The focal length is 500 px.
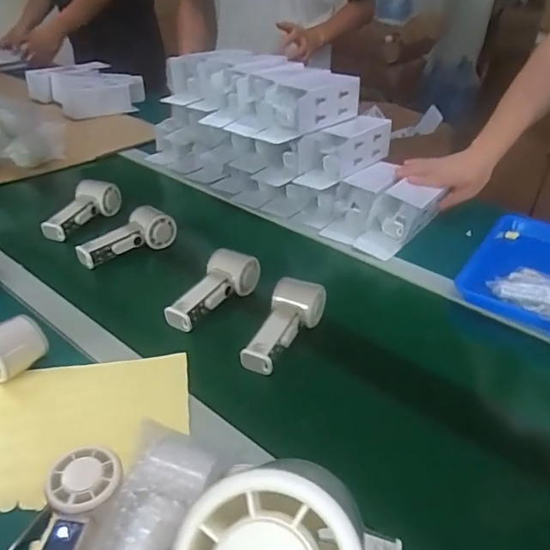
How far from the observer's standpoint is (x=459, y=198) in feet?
3.089

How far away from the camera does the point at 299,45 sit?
3.959ft

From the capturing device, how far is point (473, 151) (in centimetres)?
94.4

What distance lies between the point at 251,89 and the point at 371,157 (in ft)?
0.859

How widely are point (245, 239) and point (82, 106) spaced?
2.518 feet

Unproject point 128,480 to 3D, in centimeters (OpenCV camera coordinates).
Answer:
(-11.5, 16.2, 37.7)

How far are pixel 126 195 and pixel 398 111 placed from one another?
4.357 ft

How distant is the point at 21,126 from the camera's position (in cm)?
105.7

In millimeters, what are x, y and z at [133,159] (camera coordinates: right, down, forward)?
(-333, -269, 1212)

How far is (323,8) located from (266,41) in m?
0.187

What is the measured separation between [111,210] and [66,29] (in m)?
1.142

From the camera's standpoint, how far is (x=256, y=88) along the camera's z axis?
37.63 inches

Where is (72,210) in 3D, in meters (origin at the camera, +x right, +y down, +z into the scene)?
(-0.343, -0.107, 0.864)

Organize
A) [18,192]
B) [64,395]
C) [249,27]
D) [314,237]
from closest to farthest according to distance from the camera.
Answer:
[64,395], [314,237], [18,192], [249,27]

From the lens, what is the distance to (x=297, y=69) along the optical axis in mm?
1062

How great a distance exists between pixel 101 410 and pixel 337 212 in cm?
56.3

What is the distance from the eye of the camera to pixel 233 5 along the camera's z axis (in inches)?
53.99

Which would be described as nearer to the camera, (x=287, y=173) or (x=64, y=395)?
(x=64, y=395)

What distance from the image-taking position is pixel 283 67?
1.062m

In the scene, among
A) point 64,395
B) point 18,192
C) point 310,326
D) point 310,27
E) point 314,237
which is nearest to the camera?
point 64,395

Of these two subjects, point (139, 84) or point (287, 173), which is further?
point (139, 84)

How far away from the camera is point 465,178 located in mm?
952

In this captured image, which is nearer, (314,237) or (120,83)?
(314,237)
